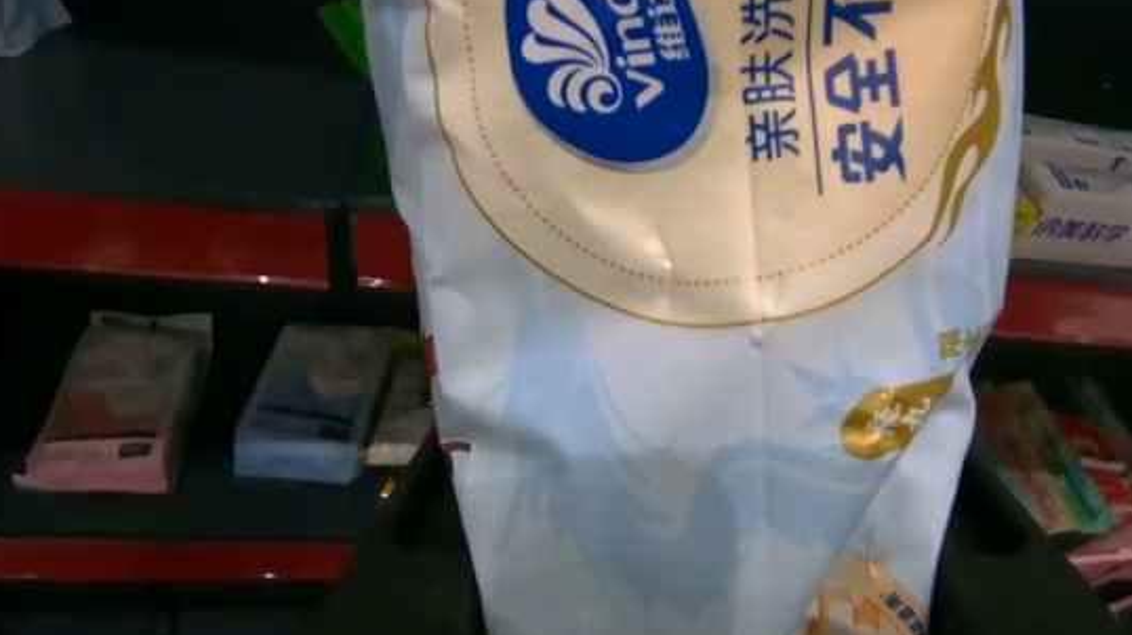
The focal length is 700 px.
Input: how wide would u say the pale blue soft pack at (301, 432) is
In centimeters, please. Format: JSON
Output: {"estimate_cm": 12}
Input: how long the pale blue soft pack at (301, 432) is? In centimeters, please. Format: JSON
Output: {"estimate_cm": 17}
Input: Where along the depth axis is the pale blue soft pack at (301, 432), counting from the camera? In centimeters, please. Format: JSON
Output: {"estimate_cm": 68}
